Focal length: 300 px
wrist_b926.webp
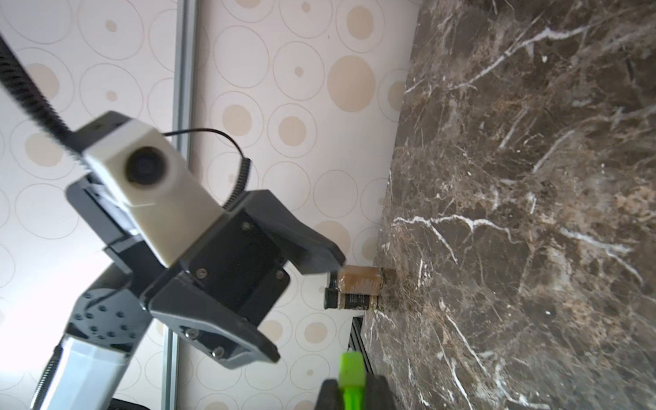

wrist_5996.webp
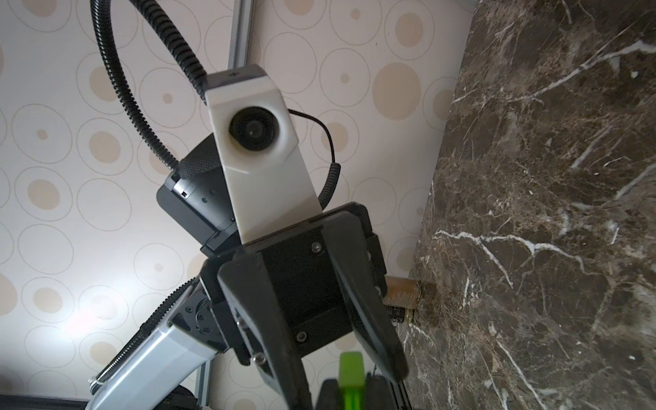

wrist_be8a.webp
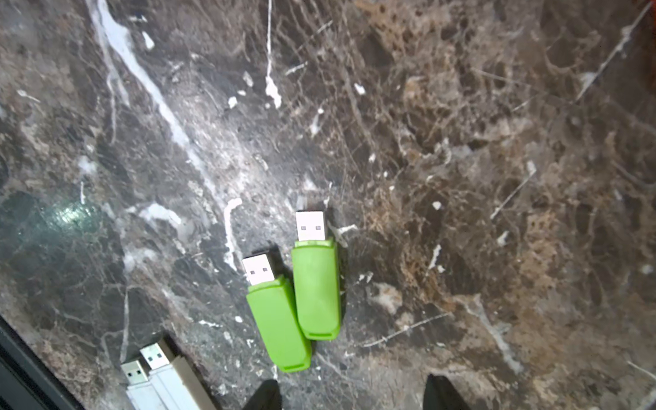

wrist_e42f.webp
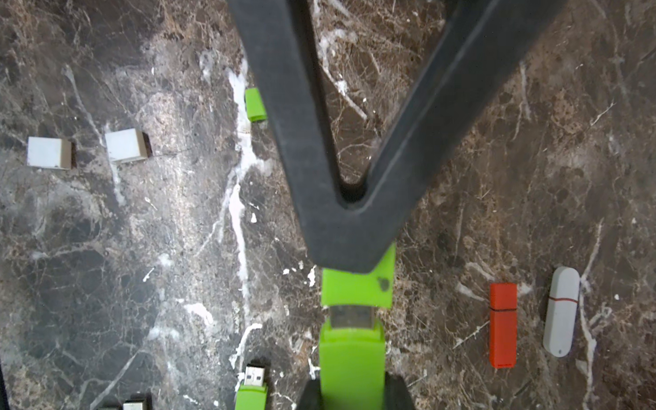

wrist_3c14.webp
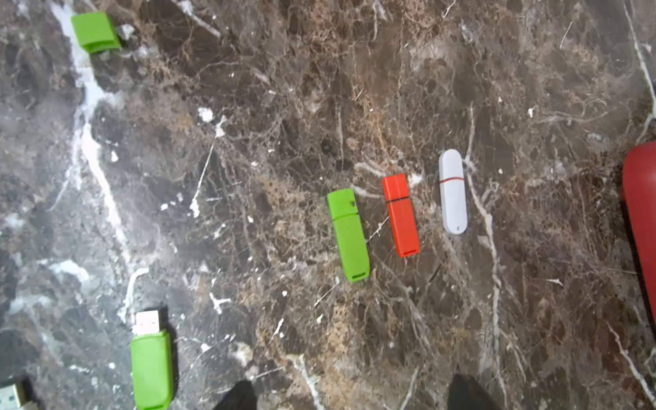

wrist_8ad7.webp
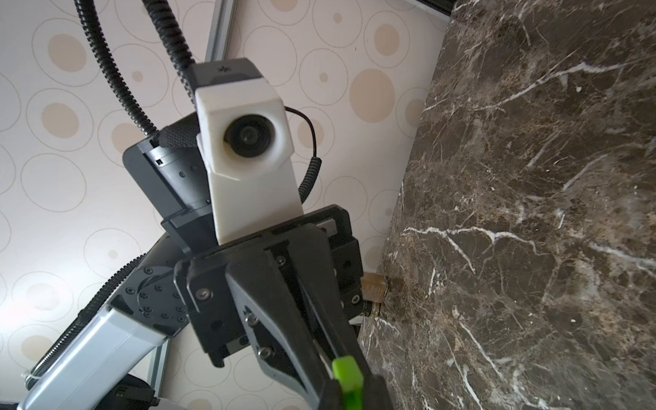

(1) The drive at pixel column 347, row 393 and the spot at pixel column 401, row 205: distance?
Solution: 0.536 metres.
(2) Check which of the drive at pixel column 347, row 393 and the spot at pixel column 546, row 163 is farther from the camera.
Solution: The spot at pixel column 546, row 163.
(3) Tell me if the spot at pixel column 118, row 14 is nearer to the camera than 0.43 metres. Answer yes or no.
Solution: No.
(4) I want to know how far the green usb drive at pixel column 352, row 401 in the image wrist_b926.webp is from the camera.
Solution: 0.083 metres.
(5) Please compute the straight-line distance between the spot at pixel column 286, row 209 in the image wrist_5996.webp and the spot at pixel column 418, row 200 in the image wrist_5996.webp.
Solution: 0.546 metres.
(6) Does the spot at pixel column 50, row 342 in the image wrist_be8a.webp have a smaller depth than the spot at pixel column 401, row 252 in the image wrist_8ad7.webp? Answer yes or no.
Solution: Yes.
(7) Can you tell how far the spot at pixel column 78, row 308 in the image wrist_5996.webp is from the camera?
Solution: 0.702 metres.
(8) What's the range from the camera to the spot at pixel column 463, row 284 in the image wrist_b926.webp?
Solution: 0.313 metres.
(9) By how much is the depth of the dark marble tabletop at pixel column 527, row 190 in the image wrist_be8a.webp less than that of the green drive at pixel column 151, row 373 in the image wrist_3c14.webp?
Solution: 0.070 metres.
